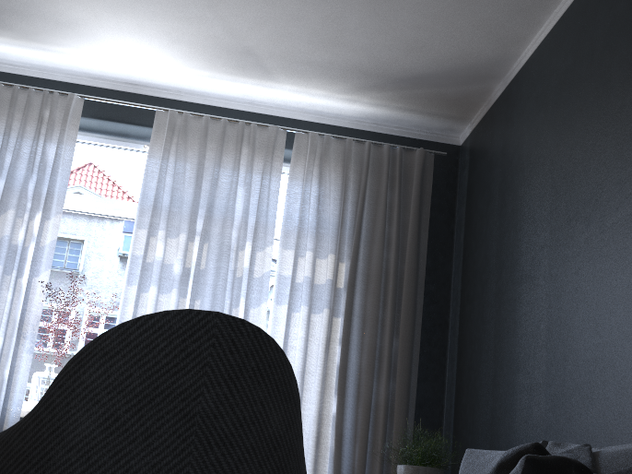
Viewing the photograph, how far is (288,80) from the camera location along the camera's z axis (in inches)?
203

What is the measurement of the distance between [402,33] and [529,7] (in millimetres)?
705

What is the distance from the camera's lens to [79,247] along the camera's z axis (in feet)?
17.4

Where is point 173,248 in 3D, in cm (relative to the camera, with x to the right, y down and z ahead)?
(-86, 7, 495)

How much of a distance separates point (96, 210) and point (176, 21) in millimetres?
1414

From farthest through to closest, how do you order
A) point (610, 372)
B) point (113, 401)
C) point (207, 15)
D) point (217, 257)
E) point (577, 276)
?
1. point (217, 257)
2. point (207, 15)
3. point (577, 276)
4. point (610, 372)
5. point (113, 401)

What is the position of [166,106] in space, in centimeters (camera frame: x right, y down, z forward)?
(-99, -86, 544)

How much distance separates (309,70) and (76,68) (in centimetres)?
153

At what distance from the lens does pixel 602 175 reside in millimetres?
3362

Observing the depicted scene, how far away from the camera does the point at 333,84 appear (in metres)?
5.14

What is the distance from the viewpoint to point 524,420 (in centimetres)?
380

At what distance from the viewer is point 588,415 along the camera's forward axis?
3.17 m

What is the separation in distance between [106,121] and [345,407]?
239 centimetres

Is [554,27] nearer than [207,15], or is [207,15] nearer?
[554,27]

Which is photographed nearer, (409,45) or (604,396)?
(604,396)

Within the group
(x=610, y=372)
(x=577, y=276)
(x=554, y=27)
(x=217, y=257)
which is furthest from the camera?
(x=217, y=257)

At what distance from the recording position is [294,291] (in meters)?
4.97

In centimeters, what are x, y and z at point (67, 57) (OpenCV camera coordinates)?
(-155, -112, 519)

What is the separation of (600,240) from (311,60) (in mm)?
2250

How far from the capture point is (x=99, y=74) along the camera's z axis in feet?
17.6

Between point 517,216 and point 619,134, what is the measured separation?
3.62 feet

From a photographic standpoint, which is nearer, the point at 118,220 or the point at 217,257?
the point at 217,257

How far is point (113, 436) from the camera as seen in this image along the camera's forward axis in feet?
4.40
